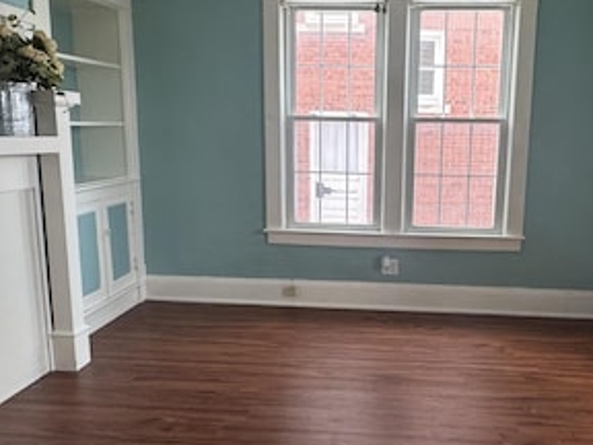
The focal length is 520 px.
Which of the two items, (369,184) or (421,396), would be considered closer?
(421,396)

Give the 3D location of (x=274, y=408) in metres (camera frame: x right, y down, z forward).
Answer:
(-0.07, 0.88, 2.50)

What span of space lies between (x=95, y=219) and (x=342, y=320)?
1761mm

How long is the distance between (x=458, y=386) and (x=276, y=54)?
250 cm

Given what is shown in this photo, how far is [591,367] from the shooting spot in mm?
2734

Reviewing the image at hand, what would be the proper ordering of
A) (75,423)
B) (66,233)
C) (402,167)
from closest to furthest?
(75,423) < (66,233) < (402,167)

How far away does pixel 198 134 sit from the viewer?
397 cm

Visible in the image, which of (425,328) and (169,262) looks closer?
(425,328)

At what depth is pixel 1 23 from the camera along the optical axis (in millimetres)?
2711

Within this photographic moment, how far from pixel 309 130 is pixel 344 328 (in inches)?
56.9

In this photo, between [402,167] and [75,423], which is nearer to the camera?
[75,423]

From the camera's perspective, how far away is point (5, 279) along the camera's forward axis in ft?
9.06

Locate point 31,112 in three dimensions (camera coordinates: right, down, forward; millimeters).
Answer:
(-1230, -529, 2757)

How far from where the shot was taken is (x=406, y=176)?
3686 mm

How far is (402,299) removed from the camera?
3.80 meters

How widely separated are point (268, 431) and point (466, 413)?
91cm

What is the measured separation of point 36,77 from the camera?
2.63 meters

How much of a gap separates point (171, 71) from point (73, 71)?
62 cm

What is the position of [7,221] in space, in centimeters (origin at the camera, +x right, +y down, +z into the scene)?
(-134, 0, 275)

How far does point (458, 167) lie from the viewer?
3626mm

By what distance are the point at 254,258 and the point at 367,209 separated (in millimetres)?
935

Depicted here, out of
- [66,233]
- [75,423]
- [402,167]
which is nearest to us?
[75,423]

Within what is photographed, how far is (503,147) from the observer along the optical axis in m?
3.51
